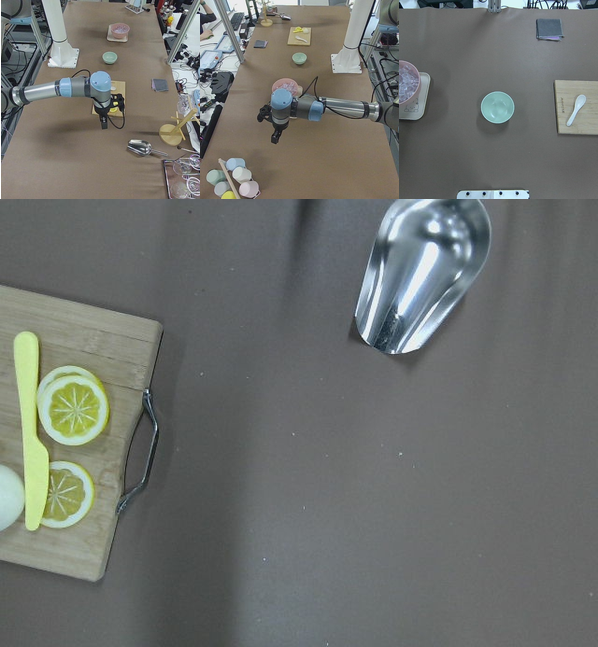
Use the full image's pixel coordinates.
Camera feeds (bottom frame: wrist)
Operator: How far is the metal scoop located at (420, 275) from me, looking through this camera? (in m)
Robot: 0.39
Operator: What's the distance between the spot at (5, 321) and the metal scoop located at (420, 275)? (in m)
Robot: 0.38
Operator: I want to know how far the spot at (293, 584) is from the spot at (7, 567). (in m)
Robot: 0.26
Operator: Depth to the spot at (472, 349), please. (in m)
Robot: 0.41
